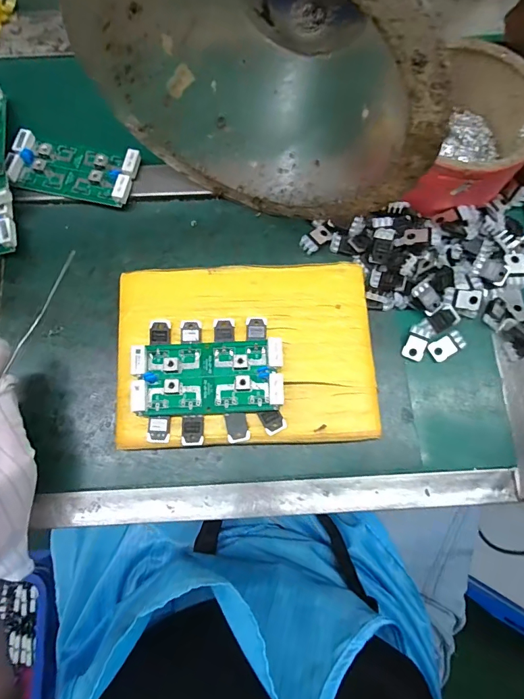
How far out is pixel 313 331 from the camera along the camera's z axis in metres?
0.32

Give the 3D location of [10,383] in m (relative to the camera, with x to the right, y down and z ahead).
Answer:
(-0.167, 0.023, 0.258)

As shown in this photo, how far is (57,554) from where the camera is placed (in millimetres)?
444

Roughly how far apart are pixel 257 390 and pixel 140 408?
0.276 feet

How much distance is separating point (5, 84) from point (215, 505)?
0.41 m

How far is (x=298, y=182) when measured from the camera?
321 millimetres

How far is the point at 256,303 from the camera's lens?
31.7 cm

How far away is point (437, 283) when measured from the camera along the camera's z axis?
0.33 m

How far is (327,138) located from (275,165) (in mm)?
46

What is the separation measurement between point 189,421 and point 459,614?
40.4cm

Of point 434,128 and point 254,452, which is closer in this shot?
point 434,128

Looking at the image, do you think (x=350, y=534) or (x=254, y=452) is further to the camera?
(x=350, y=534)

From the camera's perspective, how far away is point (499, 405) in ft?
1.04

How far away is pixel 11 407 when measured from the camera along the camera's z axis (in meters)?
0.26

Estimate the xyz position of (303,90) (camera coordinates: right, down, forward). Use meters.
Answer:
(0.030, -0.192, 0.301)

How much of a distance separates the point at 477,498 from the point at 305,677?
0.566 ft

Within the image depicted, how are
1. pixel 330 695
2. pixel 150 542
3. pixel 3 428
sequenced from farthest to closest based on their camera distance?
pixel 150 542 → pixel 3 428 → pixel 330 695

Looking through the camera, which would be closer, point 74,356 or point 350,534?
point 74,356

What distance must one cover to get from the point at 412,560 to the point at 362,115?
0.44 meters

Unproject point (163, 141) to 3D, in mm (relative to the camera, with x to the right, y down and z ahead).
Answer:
(-75, -157, 302)

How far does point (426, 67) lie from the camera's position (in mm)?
179

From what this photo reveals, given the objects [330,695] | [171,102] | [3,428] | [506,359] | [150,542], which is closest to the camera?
[330,695]

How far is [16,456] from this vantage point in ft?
0.80
